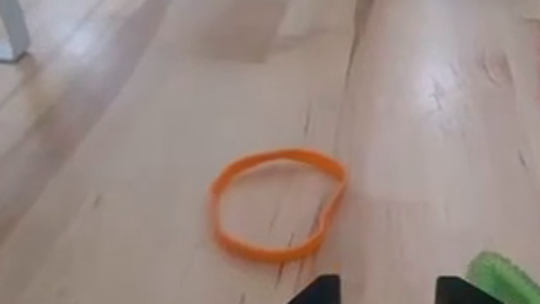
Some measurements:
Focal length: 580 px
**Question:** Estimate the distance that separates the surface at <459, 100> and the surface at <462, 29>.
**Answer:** 9.1 centimetres

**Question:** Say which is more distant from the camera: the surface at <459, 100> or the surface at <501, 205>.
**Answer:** the surface at <459, 100>

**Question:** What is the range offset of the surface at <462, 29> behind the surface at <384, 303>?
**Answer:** 17.8 centimetres

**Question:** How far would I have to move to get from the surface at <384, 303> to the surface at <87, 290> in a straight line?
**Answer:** 10.0 centimetres

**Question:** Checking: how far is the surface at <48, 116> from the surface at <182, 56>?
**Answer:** 8.2 centimetres

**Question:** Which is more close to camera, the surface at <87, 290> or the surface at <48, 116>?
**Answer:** the surface at <87, 290>

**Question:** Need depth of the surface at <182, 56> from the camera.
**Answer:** 33.5 centimetres

